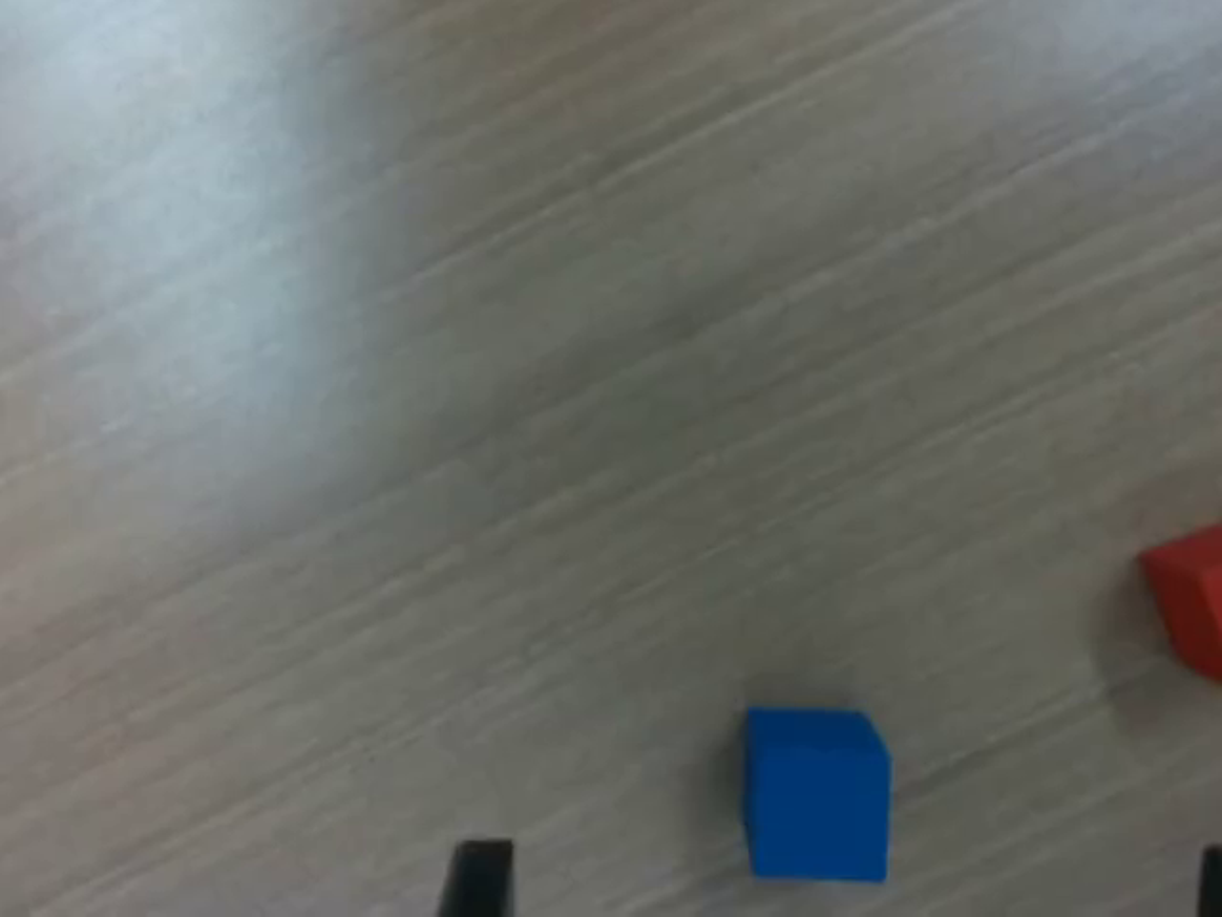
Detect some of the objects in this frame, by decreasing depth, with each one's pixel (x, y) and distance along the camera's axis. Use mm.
red cube: [1184, 575]; 227 mm
blue cube: [818, 784]; 222 mm

